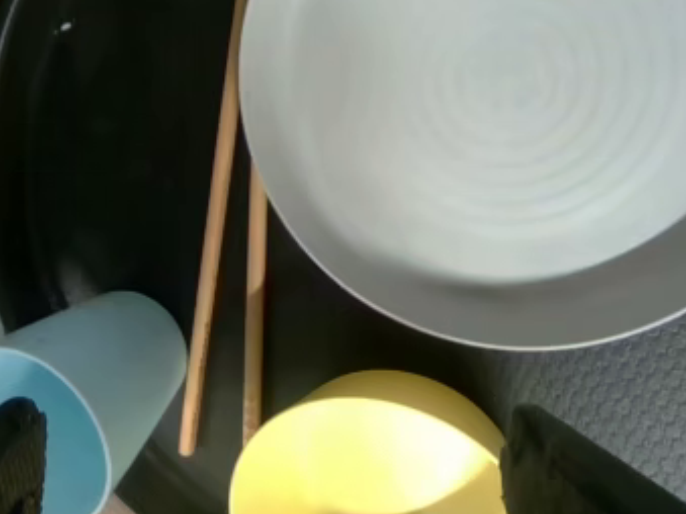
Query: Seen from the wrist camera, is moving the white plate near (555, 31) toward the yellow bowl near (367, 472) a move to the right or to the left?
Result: Left.
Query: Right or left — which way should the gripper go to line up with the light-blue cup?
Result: Left.
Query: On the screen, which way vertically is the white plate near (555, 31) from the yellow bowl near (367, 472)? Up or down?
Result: Up.
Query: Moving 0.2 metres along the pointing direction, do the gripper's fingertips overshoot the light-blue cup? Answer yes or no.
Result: Yes.
